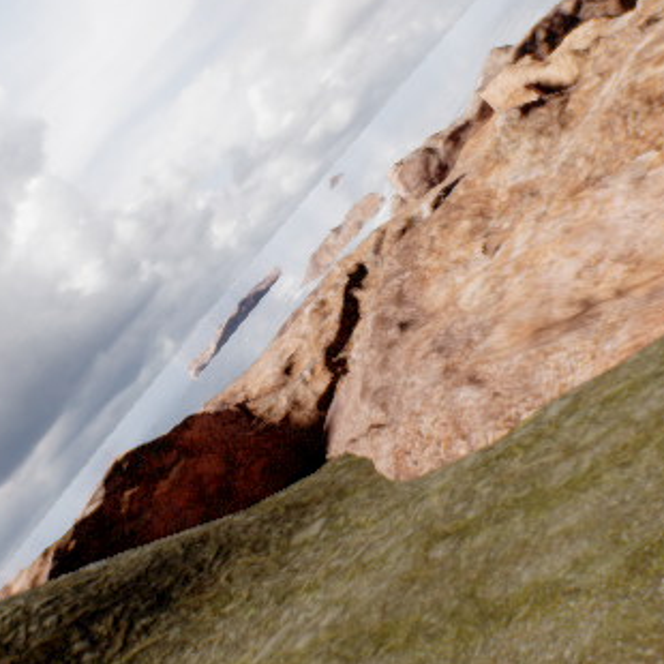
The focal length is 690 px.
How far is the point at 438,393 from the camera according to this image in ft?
77.1

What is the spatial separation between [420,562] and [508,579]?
3.32m

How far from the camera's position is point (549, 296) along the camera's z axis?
24.3 metres

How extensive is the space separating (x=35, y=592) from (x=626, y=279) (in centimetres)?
2400

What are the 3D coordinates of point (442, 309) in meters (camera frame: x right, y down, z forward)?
(5.38, -1.29, 35.61)

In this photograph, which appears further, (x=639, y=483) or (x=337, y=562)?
(x=337, y=562)

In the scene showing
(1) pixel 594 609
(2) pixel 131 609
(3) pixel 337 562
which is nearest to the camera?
(1) pixel 594 609

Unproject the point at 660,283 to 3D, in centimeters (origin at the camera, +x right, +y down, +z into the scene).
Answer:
(902, -147, 2034)

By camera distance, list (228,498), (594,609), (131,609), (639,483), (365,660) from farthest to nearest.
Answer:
1. (228,498)
2. (131,609)
3. (365,660)
4. (639,483)
5. (594,609)

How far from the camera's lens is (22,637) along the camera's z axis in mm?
23285

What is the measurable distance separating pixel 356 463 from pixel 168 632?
10.7 meters

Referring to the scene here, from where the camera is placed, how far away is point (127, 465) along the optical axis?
4036cm

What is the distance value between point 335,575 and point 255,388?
44.8m

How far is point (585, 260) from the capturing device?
24.3m

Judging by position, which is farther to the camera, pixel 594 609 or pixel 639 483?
pixel 639 483

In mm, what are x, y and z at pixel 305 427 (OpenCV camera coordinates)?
(-2060, 6265, 47500)

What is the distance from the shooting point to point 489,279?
29.7 meters

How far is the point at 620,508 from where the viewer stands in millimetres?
11077

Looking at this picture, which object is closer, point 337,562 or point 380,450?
point 337,562

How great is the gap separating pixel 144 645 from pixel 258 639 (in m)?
5.21

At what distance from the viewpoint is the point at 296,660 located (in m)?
14.6

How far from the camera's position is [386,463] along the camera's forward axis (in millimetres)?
25568

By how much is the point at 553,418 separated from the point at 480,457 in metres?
2.49
